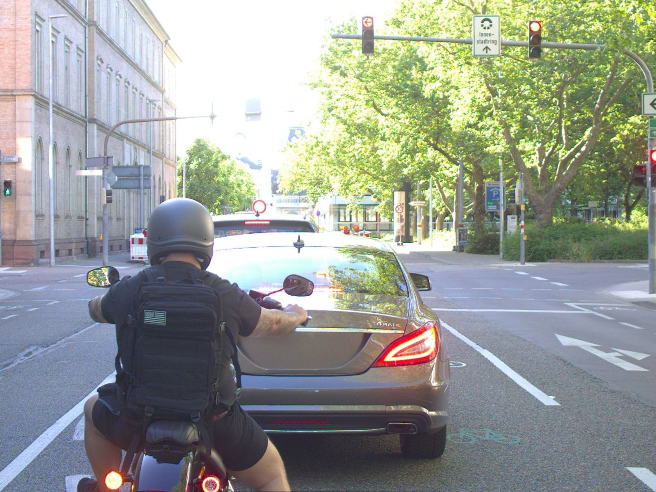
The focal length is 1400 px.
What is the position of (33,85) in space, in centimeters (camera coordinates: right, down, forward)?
(-1013, -549, 4807)

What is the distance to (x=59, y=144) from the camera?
168ft

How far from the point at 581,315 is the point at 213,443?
1952 cm

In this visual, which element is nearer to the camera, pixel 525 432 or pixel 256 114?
pixel 525 432

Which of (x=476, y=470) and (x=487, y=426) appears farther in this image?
(x=487, y=426)

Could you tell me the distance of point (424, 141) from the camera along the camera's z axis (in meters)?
72.3

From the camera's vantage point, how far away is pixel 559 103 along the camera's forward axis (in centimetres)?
5143

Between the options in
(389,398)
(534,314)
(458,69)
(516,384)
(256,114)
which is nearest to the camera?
(389,398)

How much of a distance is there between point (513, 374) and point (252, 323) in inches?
364

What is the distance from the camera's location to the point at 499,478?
847 centimetres

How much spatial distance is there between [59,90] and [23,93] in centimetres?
323

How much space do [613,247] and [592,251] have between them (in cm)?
79

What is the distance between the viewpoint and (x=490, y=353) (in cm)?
1648

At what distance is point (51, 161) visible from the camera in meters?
50.6

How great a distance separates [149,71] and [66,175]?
92.7 ft

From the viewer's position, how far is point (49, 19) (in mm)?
49315

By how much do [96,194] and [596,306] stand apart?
3672cm

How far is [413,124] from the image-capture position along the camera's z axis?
7417 centimetres

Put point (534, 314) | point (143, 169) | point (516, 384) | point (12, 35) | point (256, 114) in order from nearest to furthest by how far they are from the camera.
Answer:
point (516, 384)
point (534, 314)
point (12, 35)
point (256, 114)
point (143, 169)

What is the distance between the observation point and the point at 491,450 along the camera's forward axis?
9472 mm

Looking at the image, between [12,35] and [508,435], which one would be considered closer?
[508,435]

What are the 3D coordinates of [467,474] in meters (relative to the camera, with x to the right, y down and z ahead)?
(0.86, 1.40, 8.68)

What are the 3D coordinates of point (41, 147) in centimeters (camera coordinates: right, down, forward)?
(-984, -335, 4813)
